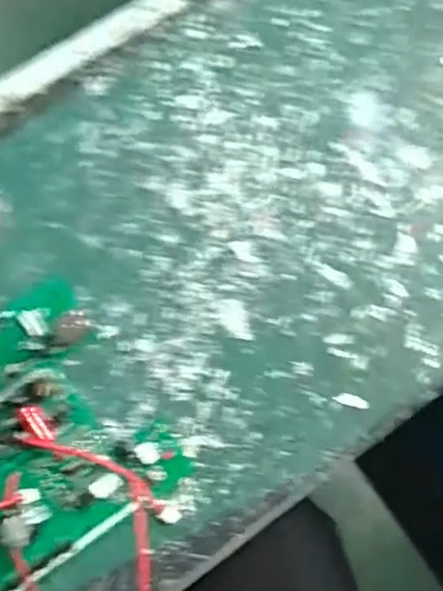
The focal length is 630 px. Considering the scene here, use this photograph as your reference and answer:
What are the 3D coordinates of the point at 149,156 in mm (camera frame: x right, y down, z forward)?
(-40, -78, 375)

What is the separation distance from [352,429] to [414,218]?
0.13 meters

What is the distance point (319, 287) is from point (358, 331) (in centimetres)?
3.4

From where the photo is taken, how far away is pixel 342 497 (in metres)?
1.04

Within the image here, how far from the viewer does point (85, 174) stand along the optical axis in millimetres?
369

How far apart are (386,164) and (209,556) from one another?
9.81 inches

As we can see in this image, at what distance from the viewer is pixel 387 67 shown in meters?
0.40

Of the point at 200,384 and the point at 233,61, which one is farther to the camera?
the point at 233,61

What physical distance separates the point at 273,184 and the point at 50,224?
0.13m

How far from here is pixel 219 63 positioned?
39.1 centimetres

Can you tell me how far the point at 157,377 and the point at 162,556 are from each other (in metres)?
0.10

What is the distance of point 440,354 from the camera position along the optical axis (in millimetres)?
355

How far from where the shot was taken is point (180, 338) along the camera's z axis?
35.1cm

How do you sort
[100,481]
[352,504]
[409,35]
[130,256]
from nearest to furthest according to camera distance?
[100,481], [130,256], [409,35], [352,504]

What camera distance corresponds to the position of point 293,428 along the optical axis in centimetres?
34.2

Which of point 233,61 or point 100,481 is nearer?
point 100,481

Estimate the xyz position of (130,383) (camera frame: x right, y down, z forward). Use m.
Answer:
(-0.050, 0.049, 0.346)

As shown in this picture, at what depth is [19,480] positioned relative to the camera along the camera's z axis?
0.32m

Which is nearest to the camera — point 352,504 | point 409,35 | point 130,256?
point 130,256

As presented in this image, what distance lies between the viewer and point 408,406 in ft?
1.15

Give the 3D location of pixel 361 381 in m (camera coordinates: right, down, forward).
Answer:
(0.080, 0.049, 0.350)

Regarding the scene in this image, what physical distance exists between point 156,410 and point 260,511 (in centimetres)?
8.1

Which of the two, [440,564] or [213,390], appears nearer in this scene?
[213,390]
